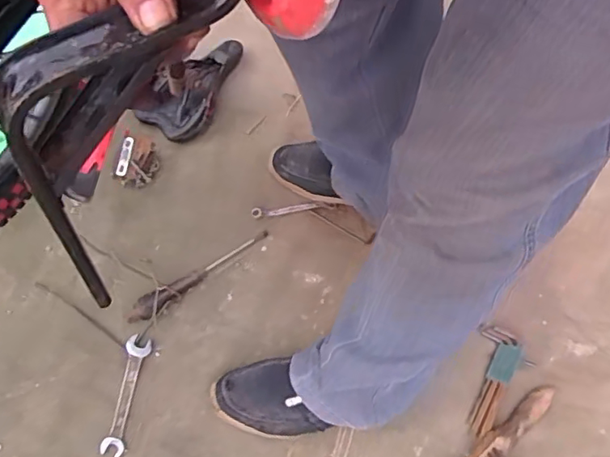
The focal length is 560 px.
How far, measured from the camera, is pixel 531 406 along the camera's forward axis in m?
0.796

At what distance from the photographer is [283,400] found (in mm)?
728

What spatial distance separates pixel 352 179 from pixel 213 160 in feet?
0.759

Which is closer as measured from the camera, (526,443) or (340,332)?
(340,332)

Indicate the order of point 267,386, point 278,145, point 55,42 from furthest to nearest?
1. point 278,145
2. point 267,386
3. point 55,42

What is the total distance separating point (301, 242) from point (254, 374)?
0.767ft

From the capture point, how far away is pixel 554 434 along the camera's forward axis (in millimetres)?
795

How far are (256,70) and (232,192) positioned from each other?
0.219 meters

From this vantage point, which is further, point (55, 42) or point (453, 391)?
point (453, 391)

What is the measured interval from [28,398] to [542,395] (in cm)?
71.3

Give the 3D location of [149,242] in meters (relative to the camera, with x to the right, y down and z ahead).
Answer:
(-0.234, 0.021, 0.844)

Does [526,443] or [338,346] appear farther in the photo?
[526,443]

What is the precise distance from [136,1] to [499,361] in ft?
2.456

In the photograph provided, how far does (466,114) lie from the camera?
15.39 inches

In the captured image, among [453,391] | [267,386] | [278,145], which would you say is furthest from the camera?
[278,145]

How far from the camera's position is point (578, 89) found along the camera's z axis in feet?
1.132

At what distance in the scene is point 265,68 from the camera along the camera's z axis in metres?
0.952

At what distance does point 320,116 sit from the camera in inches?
26.32

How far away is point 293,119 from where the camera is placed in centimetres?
96.1

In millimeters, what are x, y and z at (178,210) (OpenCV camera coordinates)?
(-196, -28, 869)

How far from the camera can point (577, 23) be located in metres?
0.324

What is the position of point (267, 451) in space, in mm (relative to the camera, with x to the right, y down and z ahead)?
(-50, 297, 749)
